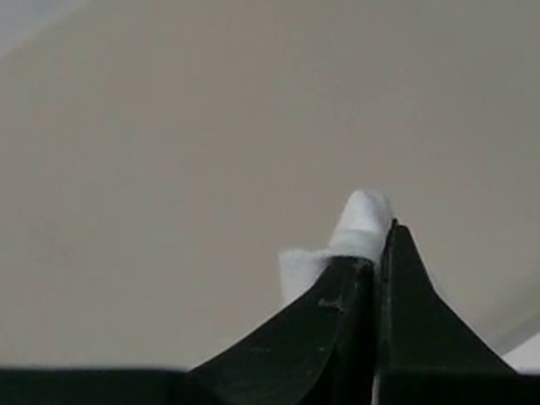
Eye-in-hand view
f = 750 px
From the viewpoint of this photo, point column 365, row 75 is 67.9 cm away.
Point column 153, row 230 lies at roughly 72.4 cm from the camera.
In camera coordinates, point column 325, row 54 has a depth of 66.6 cm.
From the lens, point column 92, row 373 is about 3.7 cm away.
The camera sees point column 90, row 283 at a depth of 74.1 cm.
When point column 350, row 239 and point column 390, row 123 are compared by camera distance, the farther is point column 390, row 123.
